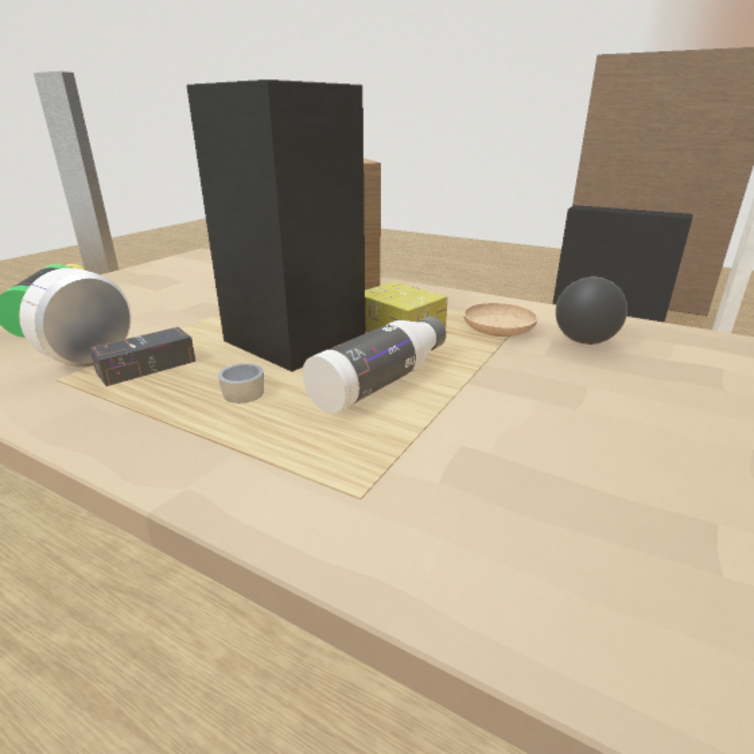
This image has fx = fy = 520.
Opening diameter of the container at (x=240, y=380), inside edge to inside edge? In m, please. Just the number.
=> 0.03
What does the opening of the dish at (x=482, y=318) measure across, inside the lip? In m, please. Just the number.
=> 0.07
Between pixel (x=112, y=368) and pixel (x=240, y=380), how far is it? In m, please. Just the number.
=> 0.11
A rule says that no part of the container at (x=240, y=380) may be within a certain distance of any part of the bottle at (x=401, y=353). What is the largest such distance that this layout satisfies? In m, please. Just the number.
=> 0.04
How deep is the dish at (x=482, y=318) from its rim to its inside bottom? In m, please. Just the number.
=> 0.01
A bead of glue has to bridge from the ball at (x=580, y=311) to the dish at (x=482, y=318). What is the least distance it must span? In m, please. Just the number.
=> 0.02
